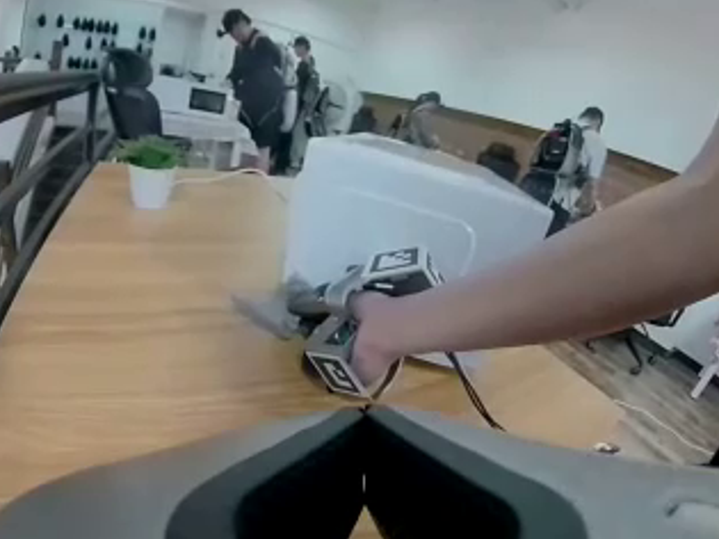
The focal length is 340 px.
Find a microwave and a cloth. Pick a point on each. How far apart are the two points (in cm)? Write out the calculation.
Microwave: at (402, 215), depth ≈ 40.4 cm
Cloth: at (263, 314), depth ≈ 43.9 cm
Offset across the image ≈ 21.9 cm
Depth offset = 43.9 - 40.4 = 3.5 cm
Distance = √(offset across the image² + depth offset²) = √(21.9² + 3.5²) = 22.2 cm
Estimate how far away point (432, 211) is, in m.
0.40
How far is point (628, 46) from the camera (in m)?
2.56
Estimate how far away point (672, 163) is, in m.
2.33
